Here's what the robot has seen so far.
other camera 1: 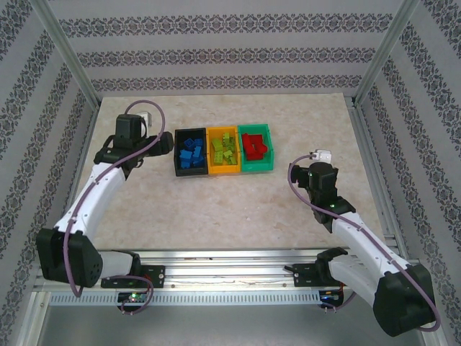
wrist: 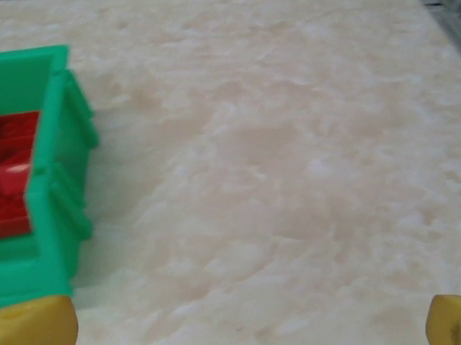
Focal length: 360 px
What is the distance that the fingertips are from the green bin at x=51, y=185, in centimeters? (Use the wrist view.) 16.2
